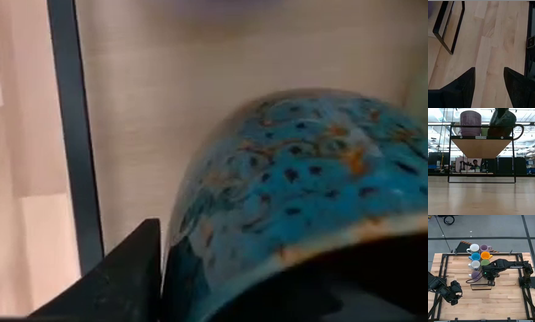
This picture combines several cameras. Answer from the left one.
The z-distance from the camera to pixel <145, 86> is 19.0 cm.
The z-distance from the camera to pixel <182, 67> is 19.1 cm.
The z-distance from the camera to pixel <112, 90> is 18.8 cm.
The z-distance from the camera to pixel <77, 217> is 15.8 cm.
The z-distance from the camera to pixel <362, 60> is 20.1 cm.
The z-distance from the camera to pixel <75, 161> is 15.7 cm.
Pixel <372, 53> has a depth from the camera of 20.1 cm.
